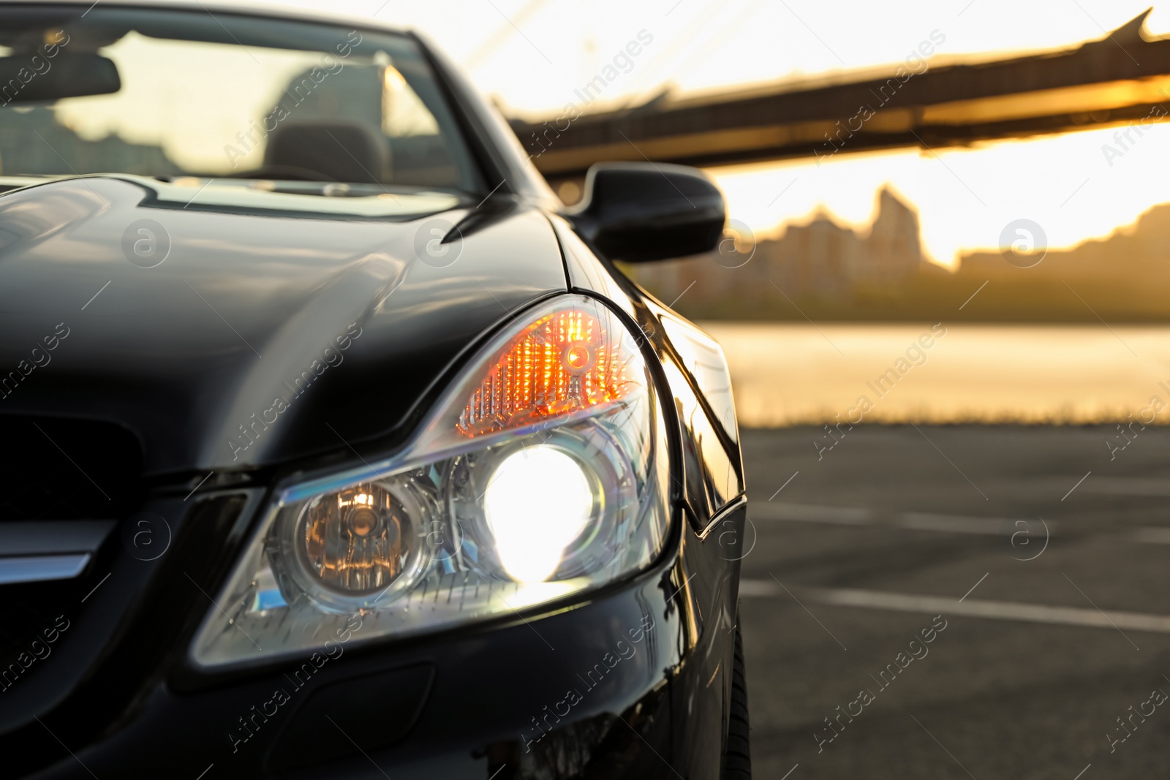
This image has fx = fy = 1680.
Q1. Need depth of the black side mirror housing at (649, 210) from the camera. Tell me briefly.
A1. The distance from the camera to the black side mirror housing at (649, 210) is 243.2 cm.

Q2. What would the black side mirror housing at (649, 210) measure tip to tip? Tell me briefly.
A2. The longest measurement of the black side mirror housing at (649, 210) is around 23.0 cm.

